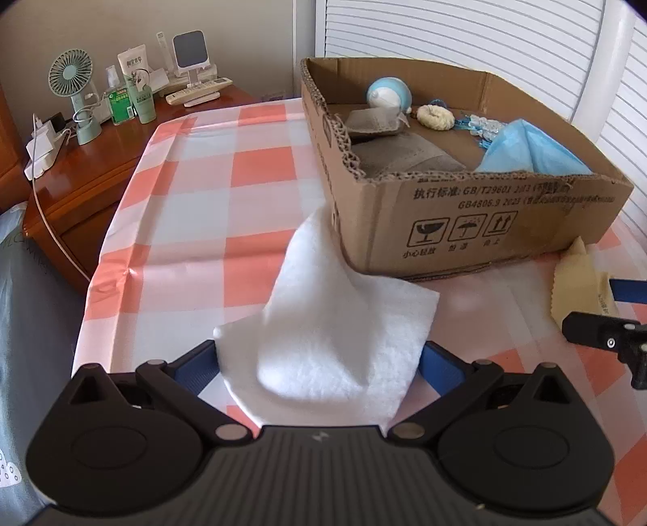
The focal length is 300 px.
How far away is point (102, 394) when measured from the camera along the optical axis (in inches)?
2.57

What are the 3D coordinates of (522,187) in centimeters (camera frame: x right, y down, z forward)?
(10.1, -4.2, 12.3)

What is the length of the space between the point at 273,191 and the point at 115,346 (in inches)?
6.20

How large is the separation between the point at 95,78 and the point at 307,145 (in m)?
0.675

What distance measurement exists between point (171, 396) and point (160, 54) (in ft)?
2.675

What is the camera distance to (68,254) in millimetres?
380

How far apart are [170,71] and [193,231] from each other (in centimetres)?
60.2

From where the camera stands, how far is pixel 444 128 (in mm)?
270

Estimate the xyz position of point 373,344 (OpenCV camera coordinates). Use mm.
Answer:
(24, 34, 134)

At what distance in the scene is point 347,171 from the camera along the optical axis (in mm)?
119

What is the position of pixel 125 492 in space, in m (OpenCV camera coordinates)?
(-0.034, 0.039, 0.034)

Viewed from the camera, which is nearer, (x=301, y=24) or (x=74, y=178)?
(x=74, y=178)

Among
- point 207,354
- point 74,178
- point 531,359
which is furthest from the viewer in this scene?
point 74,178

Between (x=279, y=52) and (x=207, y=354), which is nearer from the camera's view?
(x=207, y=354)

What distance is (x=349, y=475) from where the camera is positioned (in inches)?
1.78

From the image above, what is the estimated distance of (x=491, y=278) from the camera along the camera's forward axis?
6.93 inches

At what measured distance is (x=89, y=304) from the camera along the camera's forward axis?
163 mm

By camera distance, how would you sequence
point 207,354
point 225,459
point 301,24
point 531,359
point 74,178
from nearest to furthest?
point 225,459 < point 207,354 < point 531,359 < point 74,178 < point 301,24

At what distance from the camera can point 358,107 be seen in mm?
304

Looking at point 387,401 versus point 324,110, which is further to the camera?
point 324,110

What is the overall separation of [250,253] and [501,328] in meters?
0.162

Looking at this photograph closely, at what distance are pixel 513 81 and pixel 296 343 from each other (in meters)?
0.552

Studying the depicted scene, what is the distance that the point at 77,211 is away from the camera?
34.4 cm
